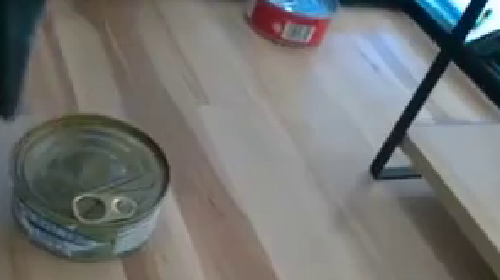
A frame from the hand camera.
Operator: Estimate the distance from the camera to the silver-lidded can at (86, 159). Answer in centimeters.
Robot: 30.0
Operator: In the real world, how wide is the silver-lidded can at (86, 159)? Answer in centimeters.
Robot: 8.0
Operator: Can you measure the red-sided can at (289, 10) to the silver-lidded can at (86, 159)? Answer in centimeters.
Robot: 28.1
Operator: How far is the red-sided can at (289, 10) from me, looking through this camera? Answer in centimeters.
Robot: 48.9
